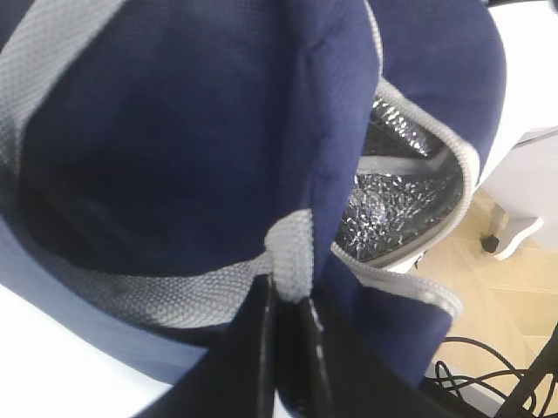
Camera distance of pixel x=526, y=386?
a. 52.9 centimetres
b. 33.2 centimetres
a
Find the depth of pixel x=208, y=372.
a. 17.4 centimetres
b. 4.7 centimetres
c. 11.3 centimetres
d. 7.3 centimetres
d
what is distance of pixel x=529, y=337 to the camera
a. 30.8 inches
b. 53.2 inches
b
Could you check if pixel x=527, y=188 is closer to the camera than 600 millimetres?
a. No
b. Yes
a
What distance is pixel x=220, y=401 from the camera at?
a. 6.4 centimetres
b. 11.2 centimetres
a
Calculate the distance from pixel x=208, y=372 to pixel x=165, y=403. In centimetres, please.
0.9 centimetres
